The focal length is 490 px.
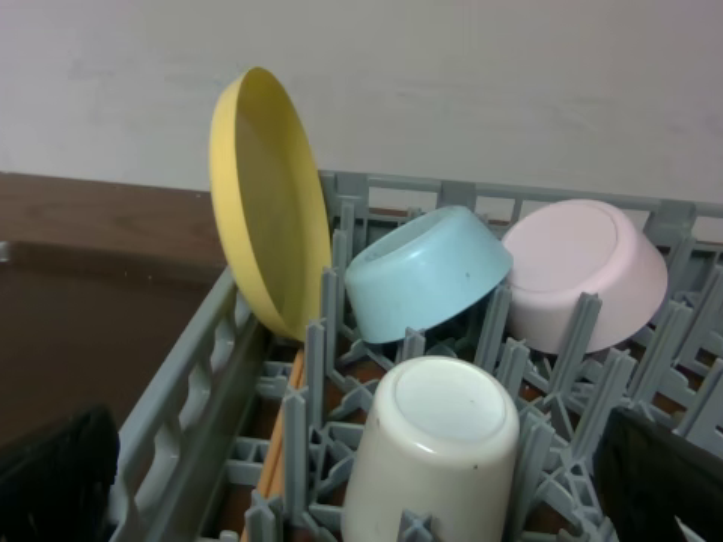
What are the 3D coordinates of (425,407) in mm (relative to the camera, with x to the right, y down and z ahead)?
(25, 52, 188)

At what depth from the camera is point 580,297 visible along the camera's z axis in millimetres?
308

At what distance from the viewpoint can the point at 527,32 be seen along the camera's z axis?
506mm

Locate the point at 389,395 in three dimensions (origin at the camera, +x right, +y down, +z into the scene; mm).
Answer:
(11, 49, 192)

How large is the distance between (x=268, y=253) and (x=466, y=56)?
346 mm

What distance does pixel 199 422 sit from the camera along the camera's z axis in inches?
9.31

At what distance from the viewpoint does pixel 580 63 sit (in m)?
0.52

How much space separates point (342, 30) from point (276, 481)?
461mm

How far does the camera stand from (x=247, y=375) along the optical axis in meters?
0.31

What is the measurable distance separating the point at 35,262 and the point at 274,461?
13.64 inches

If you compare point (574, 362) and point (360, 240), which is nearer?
point (574, 362)

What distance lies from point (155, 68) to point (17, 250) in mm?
261

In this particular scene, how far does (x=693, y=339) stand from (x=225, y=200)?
366 mm

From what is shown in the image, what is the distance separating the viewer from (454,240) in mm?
305

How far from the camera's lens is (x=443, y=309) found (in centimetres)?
29.7

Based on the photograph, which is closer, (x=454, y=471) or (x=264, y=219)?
(x=454, y=471)

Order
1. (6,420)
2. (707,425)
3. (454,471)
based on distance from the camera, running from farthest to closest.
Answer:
(6,420), (707,425), (454,471)

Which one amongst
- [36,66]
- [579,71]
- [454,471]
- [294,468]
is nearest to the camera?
[454,471]

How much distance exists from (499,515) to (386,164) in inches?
18.13

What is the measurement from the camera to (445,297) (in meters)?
0.30

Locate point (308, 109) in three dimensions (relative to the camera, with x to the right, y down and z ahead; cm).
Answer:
(-6.3, -19.1, 57.3)

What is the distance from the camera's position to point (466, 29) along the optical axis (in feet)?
1.68
